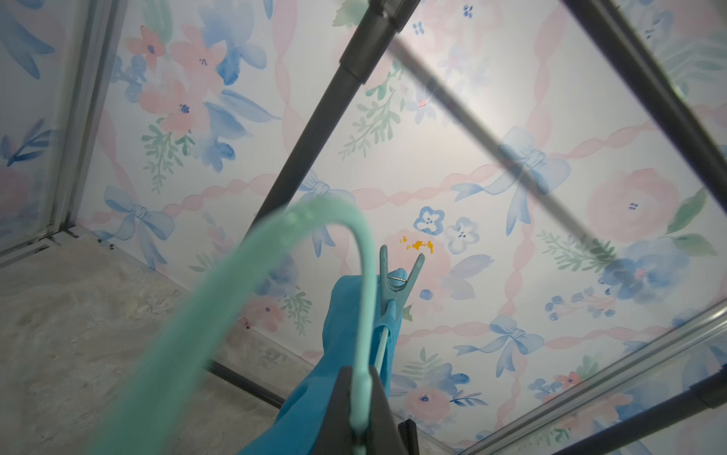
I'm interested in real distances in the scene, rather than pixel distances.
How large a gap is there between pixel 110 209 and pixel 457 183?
2.310 feet

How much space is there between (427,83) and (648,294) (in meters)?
0.631

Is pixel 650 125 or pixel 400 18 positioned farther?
pixel 650 125

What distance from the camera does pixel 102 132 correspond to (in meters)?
0.468

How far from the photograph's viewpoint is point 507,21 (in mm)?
385

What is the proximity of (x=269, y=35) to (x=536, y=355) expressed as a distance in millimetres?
852

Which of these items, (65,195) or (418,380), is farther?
(418,380)

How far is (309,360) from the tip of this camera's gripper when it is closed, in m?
0.638

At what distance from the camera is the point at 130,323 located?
1.538 ft

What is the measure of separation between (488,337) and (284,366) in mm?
498

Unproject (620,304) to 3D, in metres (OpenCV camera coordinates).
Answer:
(0.576, 0.149, 0.556)

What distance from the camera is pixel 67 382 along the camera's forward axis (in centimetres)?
37.1

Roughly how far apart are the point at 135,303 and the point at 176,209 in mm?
186

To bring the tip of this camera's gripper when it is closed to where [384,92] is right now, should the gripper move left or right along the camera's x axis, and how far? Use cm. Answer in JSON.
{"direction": "right", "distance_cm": 4.4}

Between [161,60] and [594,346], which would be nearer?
[161,60]

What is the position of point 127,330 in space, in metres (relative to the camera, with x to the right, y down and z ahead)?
(-0.418, 0.166, 0.458)

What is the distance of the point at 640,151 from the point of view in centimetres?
44.2

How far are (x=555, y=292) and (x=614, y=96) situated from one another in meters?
0.361

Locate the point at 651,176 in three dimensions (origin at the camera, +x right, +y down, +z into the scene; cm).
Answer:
(52.9, -9.3, 45.7)

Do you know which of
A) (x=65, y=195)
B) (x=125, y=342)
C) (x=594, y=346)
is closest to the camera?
(x=125, y=342)

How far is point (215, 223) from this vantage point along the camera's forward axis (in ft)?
1.749

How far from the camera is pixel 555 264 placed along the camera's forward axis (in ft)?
1.751

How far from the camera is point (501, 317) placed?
0.595 metres

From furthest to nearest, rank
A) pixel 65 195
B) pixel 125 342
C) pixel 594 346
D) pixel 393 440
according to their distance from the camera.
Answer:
pixel 594 346 → pixel 65 195 → pixel 125 342 → pixel 393 440

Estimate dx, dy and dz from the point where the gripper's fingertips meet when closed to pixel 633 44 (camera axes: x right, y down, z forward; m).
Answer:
(0.202, -0.179, 0.092)

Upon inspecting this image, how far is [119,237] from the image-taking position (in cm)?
55.2

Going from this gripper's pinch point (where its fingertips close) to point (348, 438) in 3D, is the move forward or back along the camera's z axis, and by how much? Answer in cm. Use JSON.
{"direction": "back", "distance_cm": 3.2}
